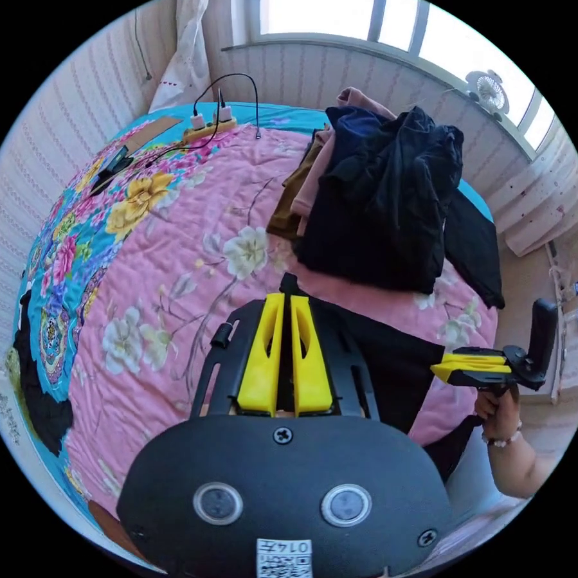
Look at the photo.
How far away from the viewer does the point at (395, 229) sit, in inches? The camera is 7.8in from the point at (395, 229).
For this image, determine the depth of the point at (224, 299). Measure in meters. It's about 0.271m away.
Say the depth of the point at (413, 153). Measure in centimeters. It's about 19.0cm away.
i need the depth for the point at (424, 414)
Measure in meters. 0.211m from the camera.
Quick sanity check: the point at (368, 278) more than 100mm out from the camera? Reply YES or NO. YES
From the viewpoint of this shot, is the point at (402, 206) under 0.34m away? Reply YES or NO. YES
